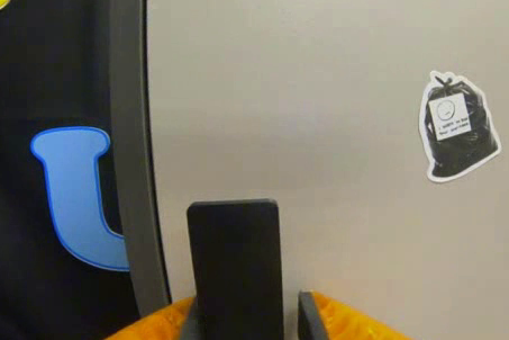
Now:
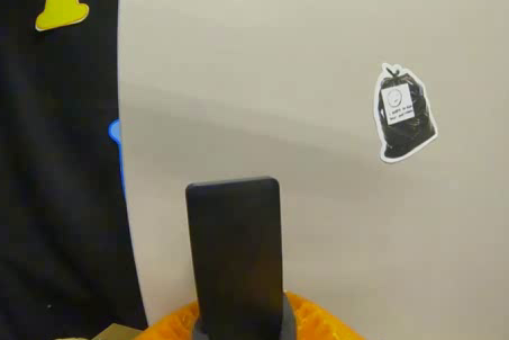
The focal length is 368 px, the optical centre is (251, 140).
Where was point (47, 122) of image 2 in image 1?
out of view
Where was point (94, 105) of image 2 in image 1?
[19, 114]
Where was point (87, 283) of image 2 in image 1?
[21, 324]
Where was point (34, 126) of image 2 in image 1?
out of view
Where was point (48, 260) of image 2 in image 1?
out of view
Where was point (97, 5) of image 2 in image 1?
out of view
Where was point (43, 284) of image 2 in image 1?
out of view
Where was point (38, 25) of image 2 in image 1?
out of view
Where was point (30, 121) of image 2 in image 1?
out of view
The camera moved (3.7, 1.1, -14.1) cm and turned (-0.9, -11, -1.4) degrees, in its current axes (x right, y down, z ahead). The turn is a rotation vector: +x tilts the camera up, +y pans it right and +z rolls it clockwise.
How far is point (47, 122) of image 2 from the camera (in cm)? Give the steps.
Same point in image 1: out of view, so can't triangulate
Depth: about 77.4 cm
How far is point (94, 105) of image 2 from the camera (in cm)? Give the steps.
Same point in image 1: (19, 114)
Lens distortion: too large to triangulate
Depth: about 76.0 cm
